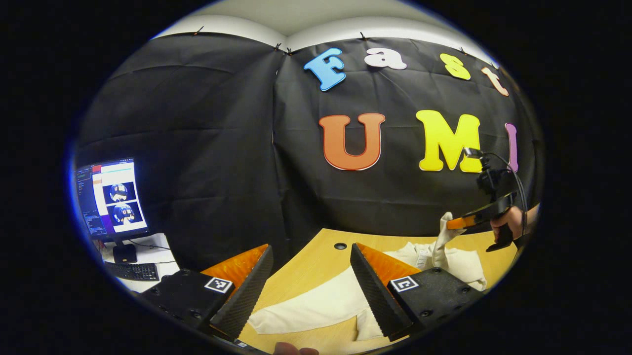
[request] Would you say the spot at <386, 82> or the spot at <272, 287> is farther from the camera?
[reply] The spot at <386, 82>.
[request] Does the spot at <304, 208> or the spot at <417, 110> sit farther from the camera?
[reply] The spot at <304, 208>.
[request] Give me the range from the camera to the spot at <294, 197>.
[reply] ~0.841 metres.
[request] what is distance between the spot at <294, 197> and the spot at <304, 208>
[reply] ~0.087 metres.
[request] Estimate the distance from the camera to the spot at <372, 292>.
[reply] ~0.073 metres.
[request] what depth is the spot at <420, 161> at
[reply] ~0.563 metres.
